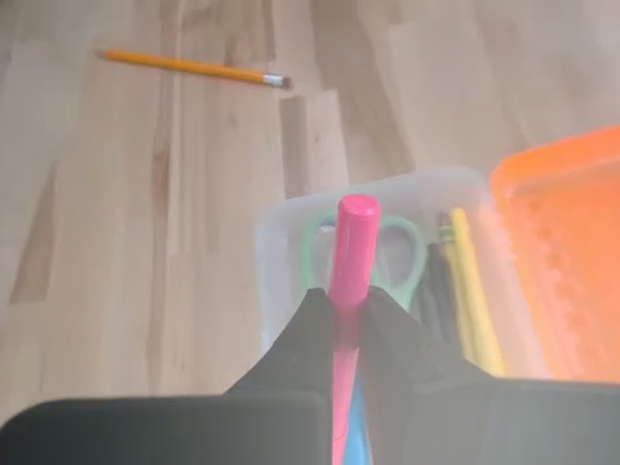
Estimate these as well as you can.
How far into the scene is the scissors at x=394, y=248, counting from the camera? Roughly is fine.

About 245 millimetres

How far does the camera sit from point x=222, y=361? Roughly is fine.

About 255 millimetres

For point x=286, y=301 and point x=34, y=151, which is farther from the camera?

Point x=34, y=151

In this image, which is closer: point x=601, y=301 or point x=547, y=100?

Point x=601, y=301

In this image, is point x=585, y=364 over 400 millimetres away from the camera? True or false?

False

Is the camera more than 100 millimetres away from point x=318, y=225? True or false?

True

